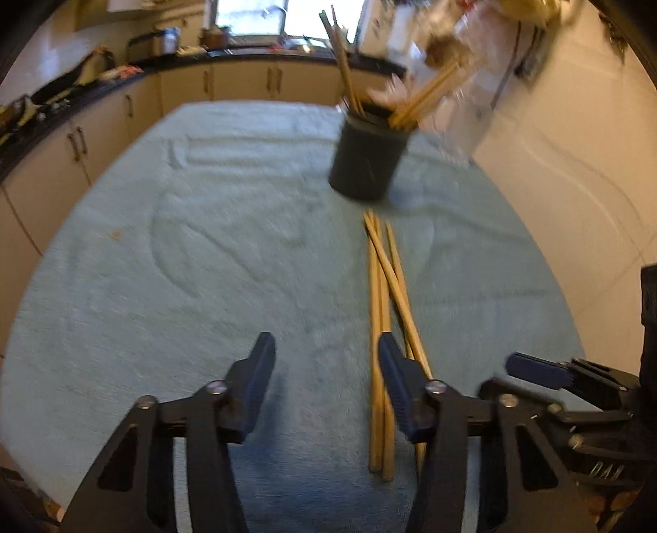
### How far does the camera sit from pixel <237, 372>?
about 8.7 centimeters

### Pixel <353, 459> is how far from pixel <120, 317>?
about 19.5 centimeters

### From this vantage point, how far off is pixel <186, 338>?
about 15.2 centimeters

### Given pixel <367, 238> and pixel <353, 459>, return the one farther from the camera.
pixel <367, 238>

